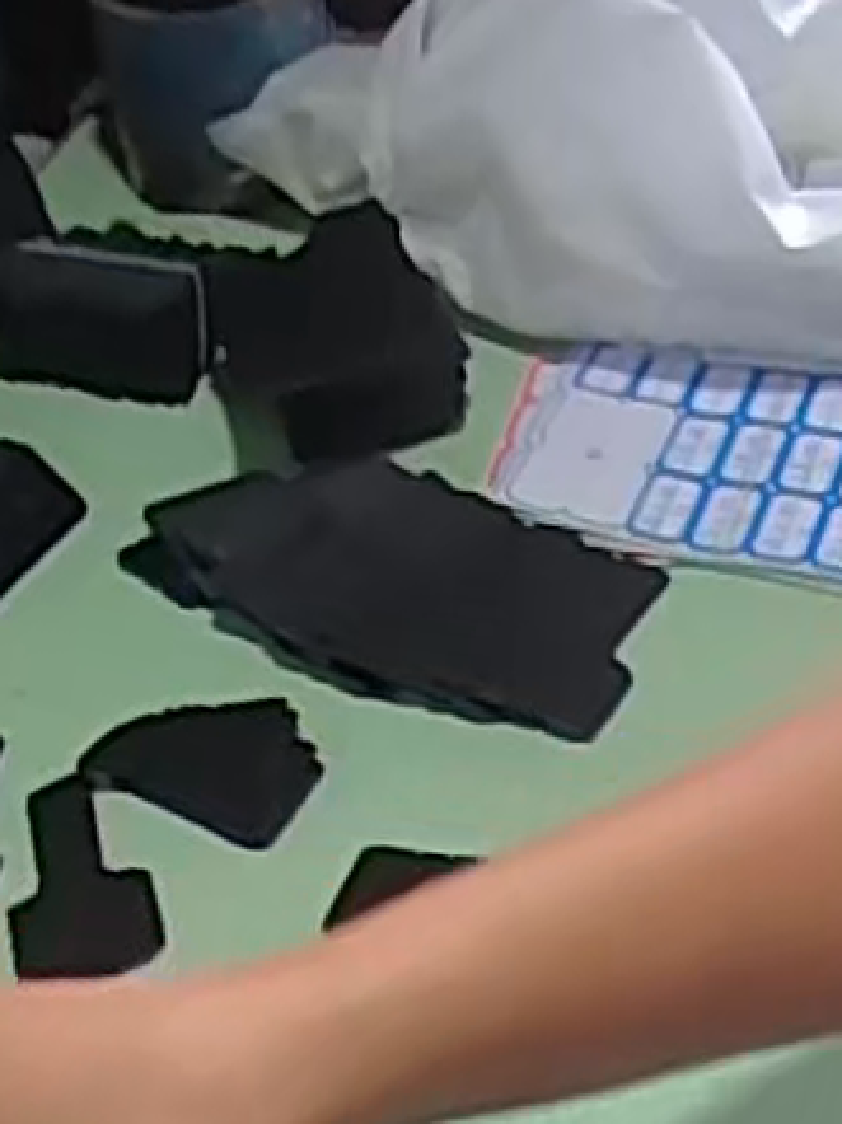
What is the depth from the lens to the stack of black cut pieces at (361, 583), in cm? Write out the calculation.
Edges: (154, 504), (623, 700)
Actual size parallel to the image plane ≈ 18.8 cm
Size in the image = √((623 - 154)² + (700 - 504)²) = 508 px
Focal length ≈ 1830 px
Distance from the camera = focal length · actual size / size in the image = 1830 · 18.8 / 508 = 67.7 cm
